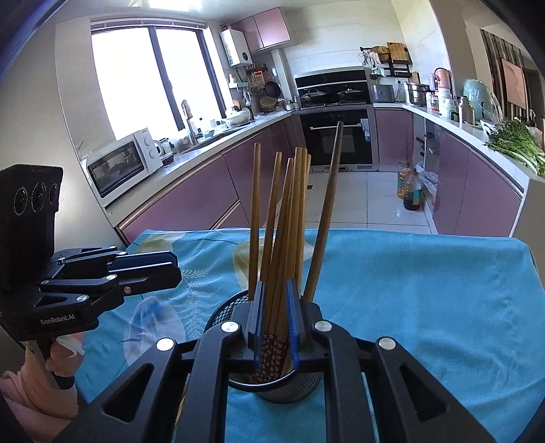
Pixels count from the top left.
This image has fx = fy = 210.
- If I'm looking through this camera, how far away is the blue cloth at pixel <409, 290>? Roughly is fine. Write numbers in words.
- two hundred seventeen millimetres
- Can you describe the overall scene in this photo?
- A kitchen with purple cabinets and pale counters is seen from behind a black gripper. In front is a table with a blue covering, where a black mesh container holds several long brown sticks. A window, a microwave and an oven are visible further back.
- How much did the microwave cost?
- The photo can't tell me what the microwave cost.
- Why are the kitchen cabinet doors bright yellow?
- The cabinet doors aren't yellow; they are purple.
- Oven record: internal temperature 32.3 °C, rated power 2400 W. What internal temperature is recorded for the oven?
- 32.3 °C
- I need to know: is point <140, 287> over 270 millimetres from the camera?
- no
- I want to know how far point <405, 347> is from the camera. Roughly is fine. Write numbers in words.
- one hundred sixty-seven millimetres
